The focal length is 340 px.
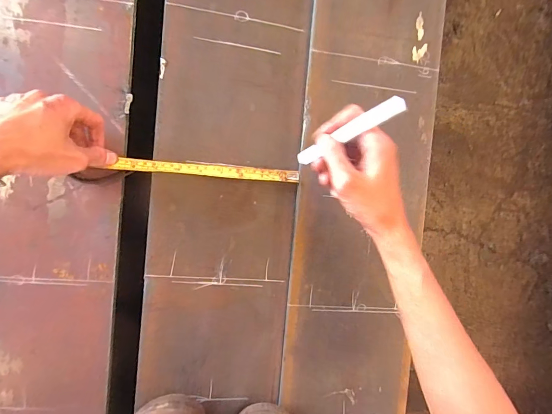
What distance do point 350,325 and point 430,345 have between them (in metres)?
0.15

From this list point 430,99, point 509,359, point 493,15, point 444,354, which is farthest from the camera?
point 509,359

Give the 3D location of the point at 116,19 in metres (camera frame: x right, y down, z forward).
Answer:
(-0.186, -0.219, 0.395)

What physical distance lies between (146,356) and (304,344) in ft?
0.66

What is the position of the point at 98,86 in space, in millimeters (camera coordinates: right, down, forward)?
(-211, -143, 404)

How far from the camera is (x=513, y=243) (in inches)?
60.61

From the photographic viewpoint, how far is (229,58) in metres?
0.42

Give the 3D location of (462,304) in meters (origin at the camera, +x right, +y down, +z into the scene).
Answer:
(0.814, 0.428, 1.464)

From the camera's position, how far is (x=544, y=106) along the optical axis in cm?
148.3

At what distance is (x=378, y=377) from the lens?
1.521 feet

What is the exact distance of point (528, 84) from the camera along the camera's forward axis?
145.8 cm

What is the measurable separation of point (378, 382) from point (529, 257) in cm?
150.3

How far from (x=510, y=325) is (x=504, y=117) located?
3.136 ft

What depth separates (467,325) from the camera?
150.5cm

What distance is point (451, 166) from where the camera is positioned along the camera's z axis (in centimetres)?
147.2

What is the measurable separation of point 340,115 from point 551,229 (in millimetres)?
1736

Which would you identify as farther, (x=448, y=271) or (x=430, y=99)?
(x=448, y=271)

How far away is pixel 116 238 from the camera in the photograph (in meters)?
0.41

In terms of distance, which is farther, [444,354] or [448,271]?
[448,271]

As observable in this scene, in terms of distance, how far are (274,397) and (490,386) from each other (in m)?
0.26

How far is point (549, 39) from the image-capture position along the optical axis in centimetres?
140.9

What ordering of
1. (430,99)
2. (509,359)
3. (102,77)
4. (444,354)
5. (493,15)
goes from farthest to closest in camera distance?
(509,359)
(493,15)
(430,99)
(102,77)
(444,354)

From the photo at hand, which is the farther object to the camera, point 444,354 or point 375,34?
point 375,34
